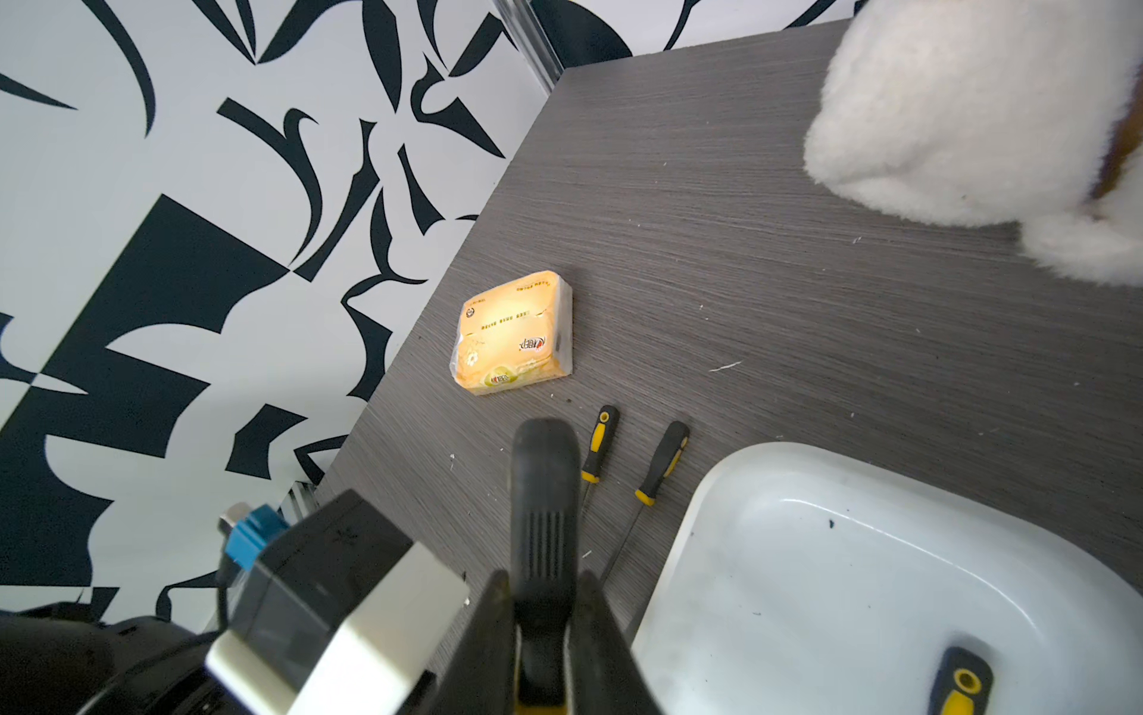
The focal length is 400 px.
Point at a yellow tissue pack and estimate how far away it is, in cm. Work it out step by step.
Position in the image: (514, 331)
Edge pixels: (500, 285), (525, 385)
Size in the image = √((525 - 500)² + (385 - 285)²) = 103 px
Real size ≈ 11.0 cm
Distance from the camera = focal length × real size / size in the image = 400 × 11.0 / 103 = 42.7 cm
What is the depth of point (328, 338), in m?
0.580
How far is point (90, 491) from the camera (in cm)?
45.3
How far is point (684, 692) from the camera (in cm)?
24.3
